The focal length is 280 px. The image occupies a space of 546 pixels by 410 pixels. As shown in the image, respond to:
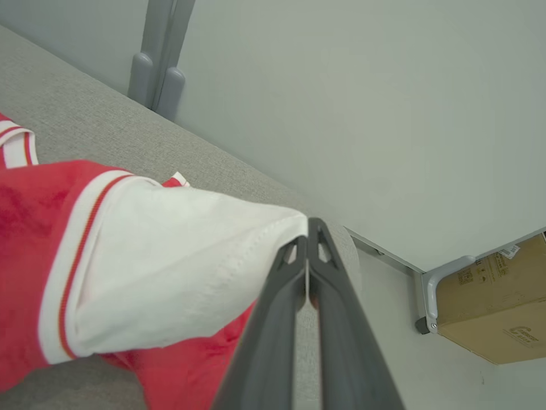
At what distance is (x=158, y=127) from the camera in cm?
29.3

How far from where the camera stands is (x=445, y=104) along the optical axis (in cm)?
47.7

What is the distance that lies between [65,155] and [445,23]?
513 mm

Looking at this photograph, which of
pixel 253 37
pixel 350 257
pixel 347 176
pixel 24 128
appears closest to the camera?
pixel 24 128

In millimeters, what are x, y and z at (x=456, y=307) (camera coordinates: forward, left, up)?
(798, -554, -309)

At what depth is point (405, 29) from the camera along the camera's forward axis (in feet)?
1.37

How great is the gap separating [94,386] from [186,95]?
55.1 centimetres

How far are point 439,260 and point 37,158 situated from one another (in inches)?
34.67

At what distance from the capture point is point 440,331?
2.769ft

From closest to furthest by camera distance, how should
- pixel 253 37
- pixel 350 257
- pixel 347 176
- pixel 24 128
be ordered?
pixel 24 128 → pixel 350 257 → pixel 253 37 → pixel 347 176

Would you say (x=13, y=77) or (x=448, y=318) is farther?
(x=448, y=318)

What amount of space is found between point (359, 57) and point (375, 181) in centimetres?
27.9

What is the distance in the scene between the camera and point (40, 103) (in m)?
0.24

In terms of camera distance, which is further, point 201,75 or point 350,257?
point 201,75

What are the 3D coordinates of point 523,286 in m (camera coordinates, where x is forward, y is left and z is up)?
(0.645, -0.630, -0.207)

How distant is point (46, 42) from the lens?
555 millimetres

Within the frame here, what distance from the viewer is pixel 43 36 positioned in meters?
0.55

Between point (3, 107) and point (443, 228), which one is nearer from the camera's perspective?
point (3, 107)

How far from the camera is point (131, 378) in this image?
0.18 m

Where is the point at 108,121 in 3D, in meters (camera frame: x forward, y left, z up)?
(0.263, 0.148, 0.075)

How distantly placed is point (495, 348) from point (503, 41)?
2.932 feet

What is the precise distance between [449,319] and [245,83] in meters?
0.86

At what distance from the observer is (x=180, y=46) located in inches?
20.53
